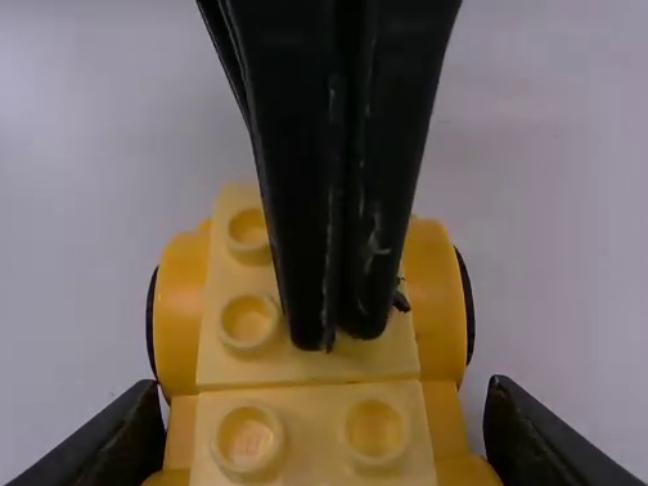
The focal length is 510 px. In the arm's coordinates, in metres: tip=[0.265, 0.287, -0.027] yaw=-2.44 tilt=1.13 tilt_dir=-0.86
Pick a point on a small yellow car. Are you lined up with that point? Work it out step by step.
Small yellow car: pixel (242, 352)
Spot straight below the gripper: (326, 408)
Error right in the picture ~ -0.011 m
Error up in the picture ~ -0.002 m
Picture right, in the arm's axes = (cos(yaw), sin(yaw)) = (cos(-2.44), sin(-2.44)) = (-0.764, -0.645)
Picture up, in the arm's axes = (-sin(yaw), cos(yaw)) = (0.645, -0.764)
Move = error right * picture right + error up * picture up = -0.011 * (-0.764, -0.645) + (-0.002) * (0.645, -0.764) = (0.007, 0.009) m
Goal = tip + move = (0.265, 0.287) + (0.007, 0.009) = (0.272, 0.296) m
Distance to move = sqrt(0.007**2 + 0.009**2) = 0.011 m
Lined up (within 0.02 m)? 0.011 < 0.02, so yes
